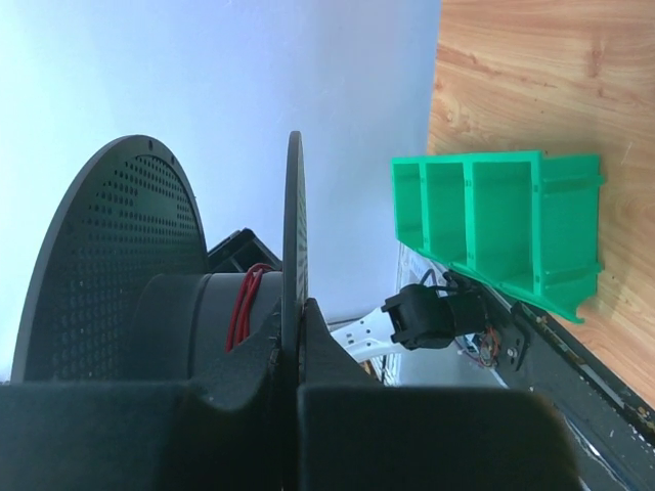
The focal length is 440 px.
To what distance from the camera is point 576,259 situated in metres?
0.45

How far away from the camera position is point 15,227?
738 mm

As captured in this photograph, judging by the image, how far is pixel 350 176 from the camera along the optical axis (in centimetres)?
85.1

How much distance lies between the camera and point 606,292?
454 mm

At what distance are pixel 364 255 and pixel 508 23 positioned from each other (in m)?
0.53

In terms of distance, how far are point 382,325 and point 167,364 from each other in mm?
509

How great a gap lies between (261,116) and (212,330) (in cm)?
64.9

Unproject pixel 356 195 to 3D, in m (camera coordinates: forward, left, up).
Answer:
(0.878, -0.057, 0.099)

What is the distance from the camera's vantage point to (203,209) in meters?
0.81

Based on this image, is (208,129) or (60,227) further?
(208,129)

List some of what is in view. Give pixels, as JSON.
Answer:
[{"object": "cables", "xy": [241, 308]}]

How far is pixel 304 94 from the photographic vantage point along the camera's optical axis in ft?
2.47

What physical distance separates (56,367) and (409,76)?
2.555 ft

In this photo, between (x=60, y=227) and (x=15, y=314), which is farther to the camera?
(x=15, y=314)

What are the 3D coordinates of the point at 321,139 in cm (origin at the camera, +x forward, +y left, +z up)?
(80.0, 1.1, 19.3)

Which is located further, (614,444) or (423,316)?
(423,316)

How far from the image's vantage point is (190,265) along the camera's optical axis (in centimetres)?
21.2

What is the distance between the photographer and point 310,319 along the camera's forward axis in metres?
0.11
